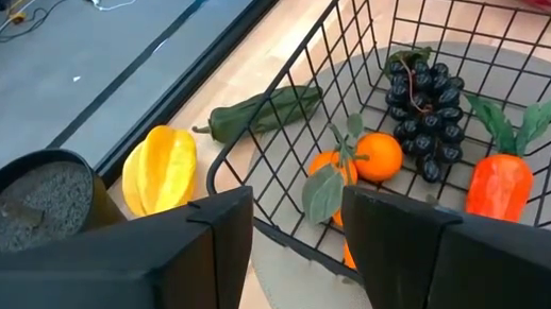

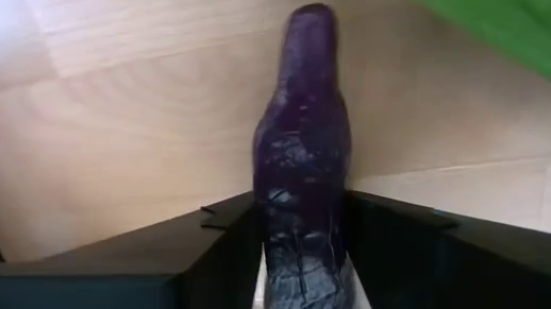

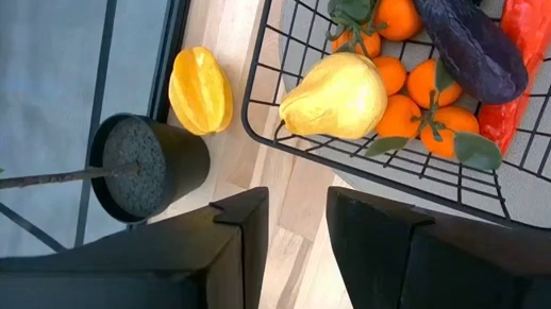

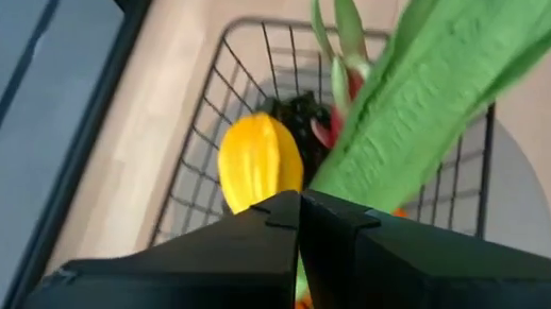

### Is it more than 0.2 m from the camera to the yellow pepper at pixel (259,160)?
yep

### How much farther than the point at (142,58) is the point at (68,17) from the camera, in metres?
approx. 1.23 m

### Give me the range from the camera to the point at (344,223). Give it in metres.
approx. 0.07 m

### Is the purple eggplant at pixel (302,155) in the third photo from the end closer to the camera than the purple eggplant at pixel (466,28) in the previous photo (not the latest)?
yep

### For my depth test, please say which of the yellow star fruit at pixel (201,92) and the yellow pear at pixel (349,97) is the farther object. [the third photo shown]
the yellow star fruit

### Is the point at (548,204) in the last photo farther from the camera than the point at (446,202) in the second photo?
yep

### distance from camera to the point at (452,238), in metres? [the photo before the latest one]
approx. 0.05 m

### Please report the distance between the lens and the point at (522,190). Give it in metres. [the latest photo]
approx. 0.32 m

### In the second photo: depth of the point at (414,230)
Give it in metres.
approx. 0.07 m

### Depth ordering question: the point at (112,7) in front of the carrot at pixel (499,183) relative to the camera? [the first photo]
nope

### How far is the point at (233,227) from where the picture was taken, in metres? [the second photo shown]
approx. 0.07 m

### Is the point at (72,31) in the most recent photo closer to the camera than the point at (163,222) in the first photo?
nope

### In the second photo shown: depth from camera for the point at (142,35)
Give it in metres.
approx. 0.09 m

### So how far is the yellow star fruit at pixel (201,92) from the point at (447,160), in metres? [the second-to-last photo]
approx. 0.27 m

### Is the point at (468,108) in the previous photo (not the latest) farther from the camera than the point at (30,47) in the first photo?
nope

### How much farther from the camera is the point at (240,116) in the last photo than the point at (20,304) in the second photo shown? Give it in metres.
0.36 m

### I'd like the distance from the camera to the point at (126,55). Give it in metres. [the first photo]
approx. 1.94 m

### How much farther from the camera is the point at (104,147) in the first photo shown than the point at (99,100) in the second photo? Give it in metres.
1.47 m

